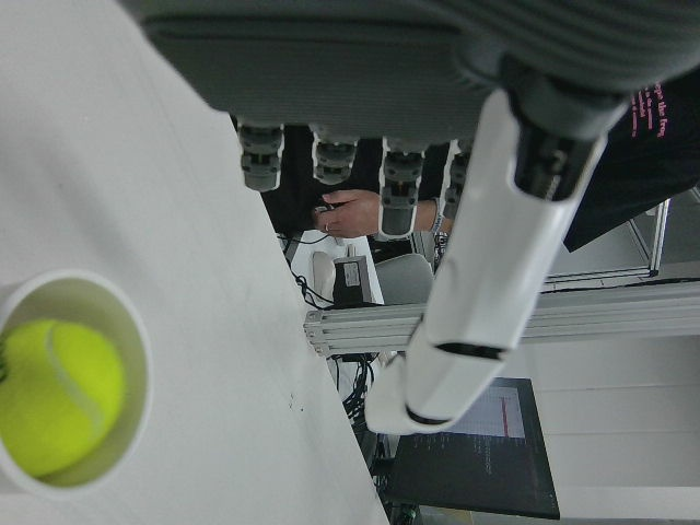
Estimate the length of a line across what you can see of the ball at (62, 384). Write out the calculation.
Actual size ≈ 6.6 cm
Edges: (62, 322), (62, 468)
Apparent size = 468 - 322 = 146 px
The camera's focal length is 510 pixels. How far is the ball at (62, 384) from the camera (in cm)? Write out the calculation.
Depth = focal length * actual size / apparent size = 510 * 6.6 / 146 = 23.1 cm
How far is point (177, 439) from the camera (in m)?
0.418
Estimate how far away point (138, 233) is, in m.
0.397
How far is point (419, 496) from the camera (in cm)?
98.7
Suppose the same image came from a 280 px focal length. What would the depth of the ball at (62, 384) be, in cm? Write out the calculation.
Depth = focal length * actual size / apparent size = 280 * 6.6 / 146 = 12.7 cm
